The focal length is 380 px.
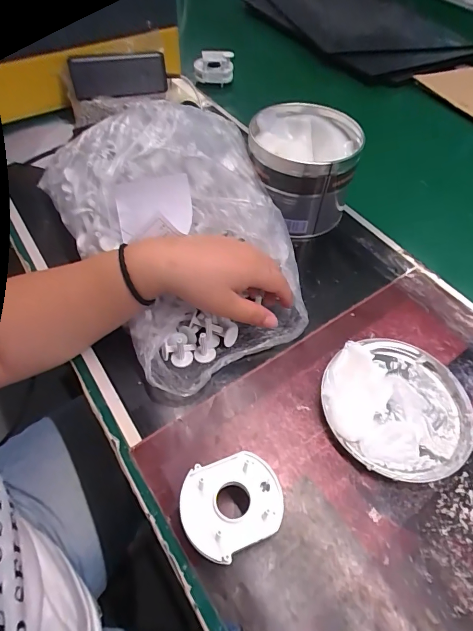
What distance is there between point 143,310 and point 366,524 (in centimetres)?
25.5

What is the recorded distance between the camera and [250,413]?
336 millimetres

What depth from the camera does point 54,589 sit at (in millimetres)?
327

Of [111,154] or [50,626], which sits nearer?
[50,626]

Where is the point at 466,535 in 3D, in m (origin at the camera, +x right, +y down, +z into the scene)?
(0.172, 0.164, 0.287)

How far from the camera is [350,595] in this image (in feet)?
0.862

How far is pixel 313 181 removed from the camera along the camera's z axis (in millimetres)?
407

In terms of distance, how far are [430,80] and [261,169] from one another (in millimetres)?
589

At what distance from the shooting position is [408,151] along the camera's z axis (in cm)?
86.2

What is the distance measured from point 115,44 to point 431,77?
61.0 centimetres

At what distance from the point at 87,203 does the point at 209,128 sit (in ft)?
0.500

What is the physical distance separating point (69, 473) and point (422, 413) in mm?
394

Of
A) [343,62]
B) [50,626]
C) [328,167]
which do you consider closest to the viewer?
[50,626]

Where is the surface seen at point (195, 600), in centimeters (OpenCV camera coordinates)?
(-2.8, 19.1, 25.8)

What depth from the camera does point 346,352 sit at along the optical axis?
0.356 meters

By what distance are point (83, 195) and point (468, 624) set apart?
471 millimetres

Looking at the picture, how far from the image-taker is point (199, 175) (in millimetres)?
387

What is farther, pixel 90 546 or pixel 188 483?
pixel 90 546

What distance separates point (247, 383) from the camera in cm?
35.1

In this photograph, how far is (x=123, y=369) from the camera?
358 millimetres

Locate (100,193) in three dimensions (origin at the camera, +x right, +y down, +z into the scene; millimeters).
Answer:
(-138, -123, 388)

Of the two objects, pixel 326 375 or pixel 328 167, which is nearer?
pixel 326 375

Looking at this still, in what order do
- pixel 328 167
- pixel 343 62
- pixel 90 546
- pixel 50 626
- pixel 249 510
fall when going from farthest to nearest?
pixel 343 62 → pixel 90 546 → pixel 328 167 → pixel 50 626 → pixel 249 510
